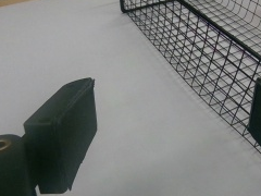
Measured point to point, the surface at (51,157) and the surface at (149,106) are 14.9 centimetres apart.
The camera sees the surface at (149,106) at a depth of 22.0 centimetres.
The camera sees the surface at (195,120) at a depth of 20.4 centimetres.
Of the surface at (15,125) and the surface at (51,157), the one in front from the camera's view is the surface at (51,157).
